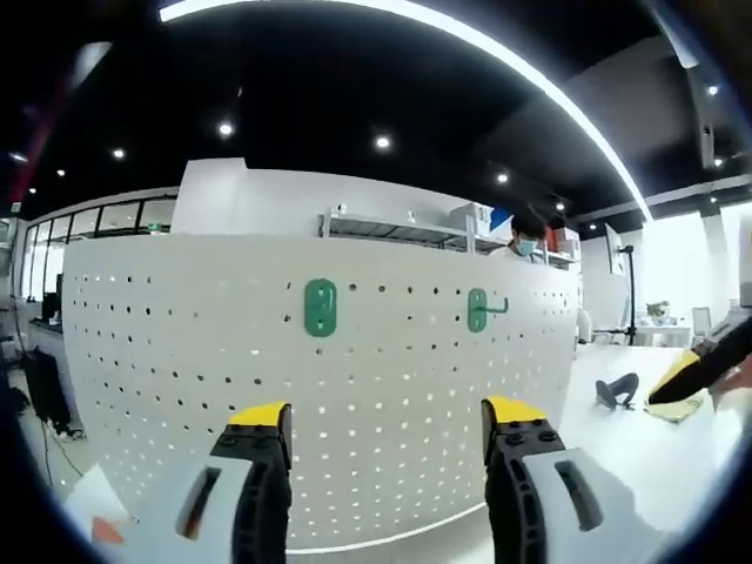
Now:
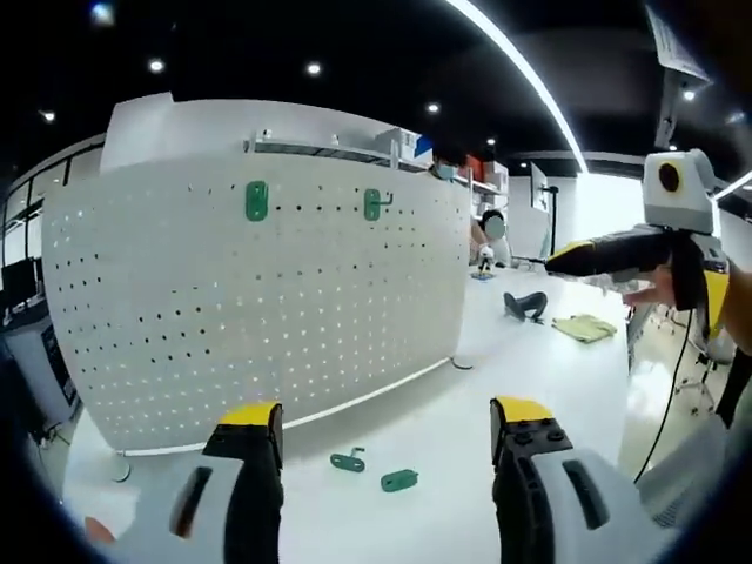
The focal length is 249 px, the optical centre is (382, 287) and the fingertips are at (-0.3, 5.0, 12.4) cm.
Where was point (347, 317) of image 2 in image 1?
[437, 430]
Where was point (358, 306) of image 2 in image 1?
[453, 416]
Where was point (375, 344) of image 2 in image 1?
[467, 457]
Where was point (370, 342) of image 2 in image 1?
[461, 456]
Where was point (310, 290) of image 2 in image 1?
[391, 402]
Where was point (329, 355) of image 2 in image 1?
[408, 474]
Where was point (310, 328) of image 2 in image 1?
[387, 445]
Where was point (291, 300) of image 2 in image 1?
[365, 412]
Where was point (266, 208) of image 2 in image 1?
[336, 317]
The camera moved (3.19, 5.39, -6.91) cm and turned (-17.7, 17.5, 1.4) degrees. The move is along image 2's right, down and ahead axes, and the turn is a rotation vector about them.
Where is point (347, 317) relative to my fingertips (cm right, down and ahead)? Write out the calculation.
In image 1: (437, 430)
Lens distortion: too large to triangulate
Depth ~ 34.2 cm
Right of the camera = (x - centre x) * depth / focal length = (347 - 382) * 34.2 / 249 = -4.8 cm
Down from the camera = (y - centre y) * depth / focal length = (317 - 287) * 34.2 / 249 = 4.1 cm
Offset = (right, down, depth) - fingertips = (-4.8, 4.1, 34.2) - (-0.3, 5.0, 12.4) = (-4.5, -0.9, 21.8) cm
Between the fingers? no
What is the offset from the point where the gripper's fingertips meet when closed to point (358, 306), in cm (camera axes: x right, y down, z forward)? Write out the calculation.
In image 1: (453, 416)
Lens distortion: too large to triangulate
Depth ~ 35.0 cm
Right of the camera = (x - centre x) * depth / focal length = (358 - 382) * 35.0 / 249 = -3.4 cm
Down from the camera = (y - centre y) * depth / focal length = (306 - 287) * 35.0 / 249 = 2.7 cm
Offset = (right, down, depth) - fingertips = (-3.4, 2.7, 35.0) - (-0.3, 5.0, 12.4) = (-3.1, -2.3, 22.6) cm
Between the fingers? no
